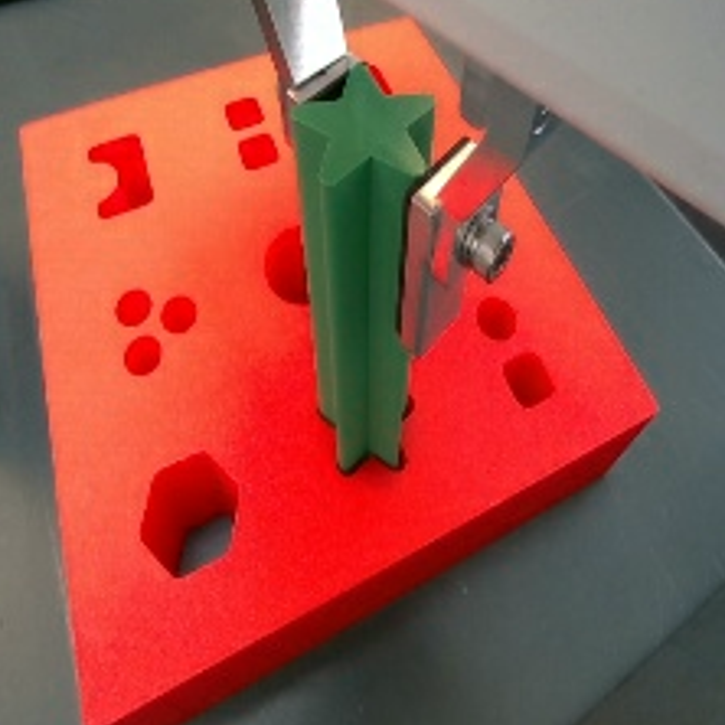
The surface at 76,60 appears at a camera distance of 14.3 in.
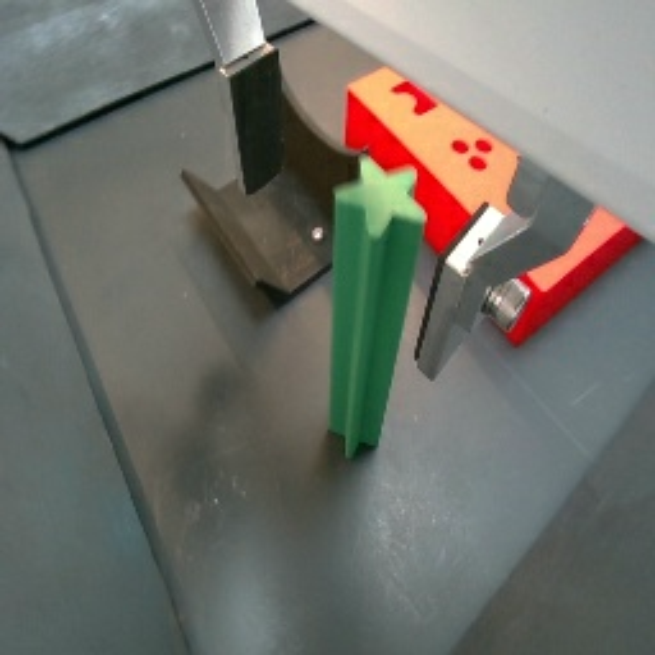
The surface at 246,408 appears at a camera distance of 11.0 in.
